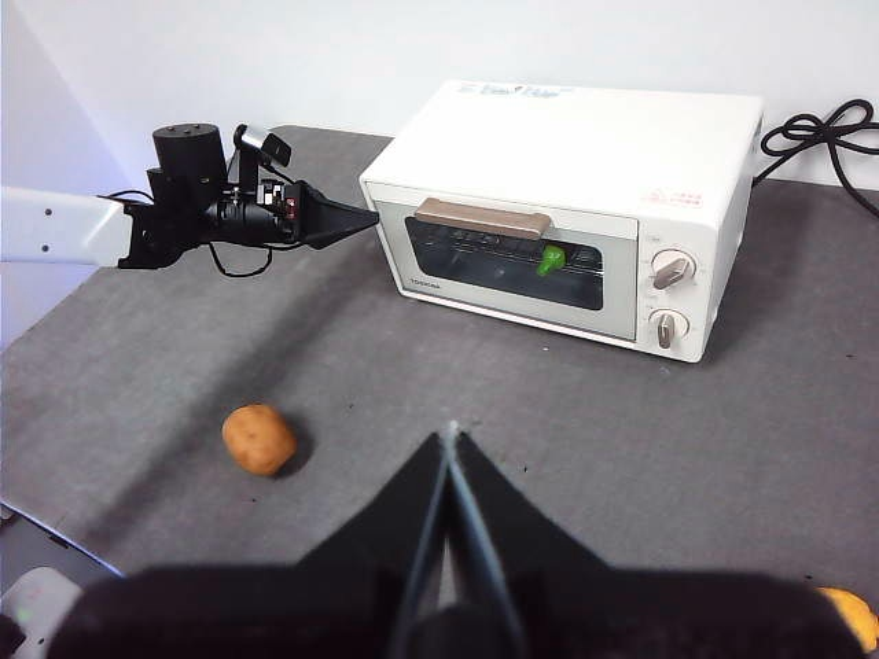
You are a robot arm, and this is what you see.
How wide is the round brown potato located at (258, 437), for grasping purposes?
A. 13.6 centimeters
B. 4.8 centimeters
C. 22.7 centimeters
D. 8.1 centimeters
D

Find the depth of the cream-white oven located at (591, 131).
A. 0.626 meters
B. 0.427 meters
A

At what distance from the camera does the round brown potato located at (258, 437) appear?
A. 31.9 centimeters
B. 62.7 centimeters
B

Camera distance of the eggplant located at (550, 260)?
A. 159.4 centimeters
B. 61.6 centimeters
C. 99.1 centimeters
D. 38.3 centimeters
B

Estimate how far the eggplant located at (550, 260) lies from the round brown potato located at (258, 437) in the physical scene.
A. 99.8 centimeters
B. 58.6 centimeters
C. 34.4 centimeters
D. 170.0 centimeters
C

